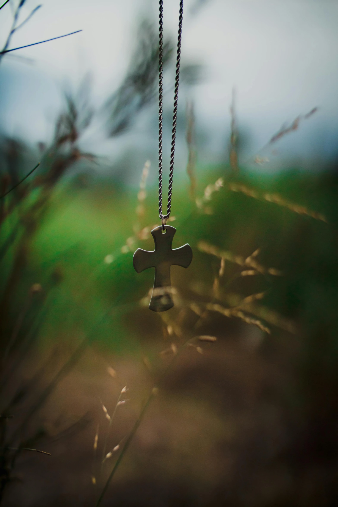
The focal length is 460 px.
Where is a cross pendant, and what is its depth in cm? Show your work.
Pixel: (162, 265)
Opposite edges: (158, 311), (166, 225)
Apparent size = sqrt((166 - 158)**2 + (311 - 225)**2) = 86 px
True size ~ 4.2 cm
Distance = focal length * true size / apparent size = 460 * 4.2 / 86 = 22.5 cm
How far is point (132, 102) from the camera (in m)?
0.27
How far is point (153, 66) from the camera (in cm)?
26.3
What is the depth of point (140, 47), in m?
0.27
